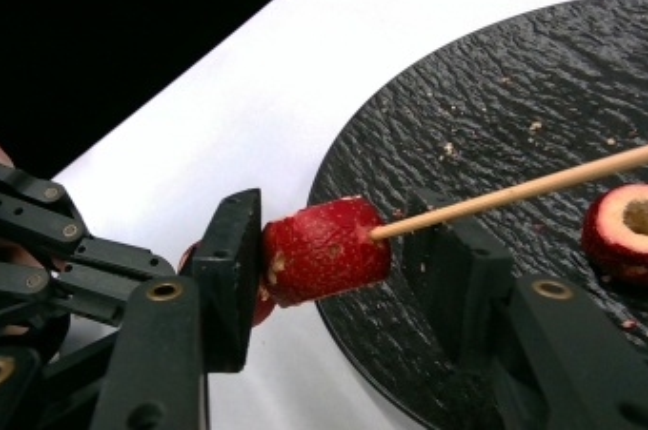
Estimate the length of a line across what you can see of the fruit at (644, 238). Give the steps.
Real span ≈ 3.1 cm
Endpoints: (644, 183), (644, 284)
Apparent span = 284 - 183 = 101 px
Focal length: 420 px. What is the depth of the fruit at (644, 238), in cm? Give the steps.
Distance = focal length · real span / apparent span = 420 · 3.1 / 101 = 12.9 cm
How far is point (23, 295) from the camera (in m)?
0.136
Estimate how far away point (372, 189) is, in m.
0.200
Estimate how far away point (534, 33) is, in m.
0.204
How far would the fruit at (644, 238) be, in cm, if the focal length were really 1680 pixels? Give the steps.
Distance = focal length · real span / apparent span = 1680 · 3.1 / 101 = 51.6 cm
